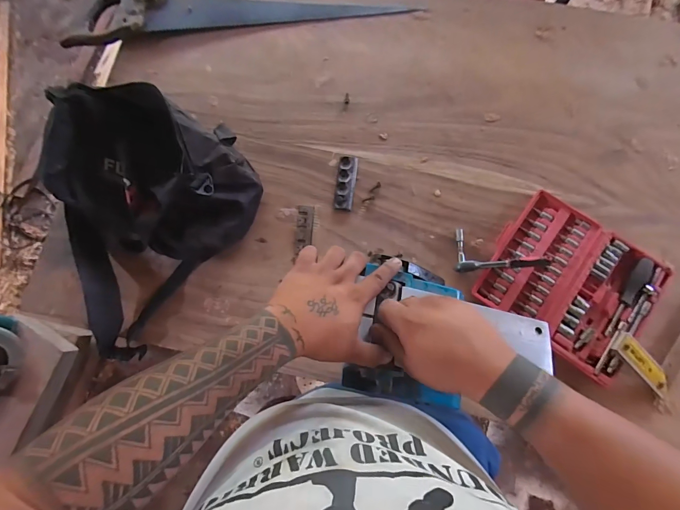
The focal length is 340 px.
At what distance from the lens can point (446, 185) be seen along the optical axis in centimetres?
65.4

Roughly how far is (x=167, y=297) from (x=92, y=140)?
0.934 feet

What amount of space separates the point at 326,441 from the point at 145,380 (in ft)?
0.532

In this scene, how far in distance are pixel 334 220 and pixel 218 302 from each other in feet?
0.828

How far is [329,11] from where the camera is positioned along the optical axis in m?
0.710

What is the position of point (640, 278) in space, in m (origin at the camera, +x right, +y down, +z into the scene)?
(0.515, 0.039, 0.619)

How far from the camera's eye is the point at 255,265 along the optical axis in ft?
2.020

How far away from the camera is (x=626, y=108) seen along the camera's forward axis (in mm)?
692

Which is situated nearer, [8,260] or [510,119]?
[510,119]

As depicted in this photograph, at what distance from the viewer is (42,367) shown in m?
0.993

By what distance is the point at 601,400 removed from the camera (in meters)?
0.603

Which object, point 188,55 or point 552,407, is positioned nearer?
point 552,407

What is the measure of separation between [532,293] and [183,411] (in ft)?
1.873

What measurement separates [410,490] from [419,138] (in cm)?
58.8

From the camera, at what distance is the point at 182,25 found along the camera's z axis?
0.691 metres

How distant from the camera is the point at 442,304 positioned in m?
0.367

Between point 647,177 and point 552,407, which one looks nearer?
point 552,407

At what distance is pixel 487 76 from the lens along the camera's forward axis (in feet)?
2.294

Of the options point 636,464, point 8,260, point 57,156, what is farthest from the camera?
point 8,260

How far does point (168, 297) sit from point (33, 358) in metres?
0.752

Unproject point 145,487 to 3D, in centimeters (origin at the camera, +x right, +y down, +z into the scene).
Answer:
(-15.1, 18.0, 26.4)

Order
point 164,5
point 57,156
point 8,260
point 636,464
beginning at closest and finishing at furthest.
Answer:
point 636,464
point 57,156
point 164,5
point 8,260

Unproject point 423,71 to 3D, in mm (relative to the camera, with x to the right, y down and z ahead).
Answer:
(167, -374, 701)
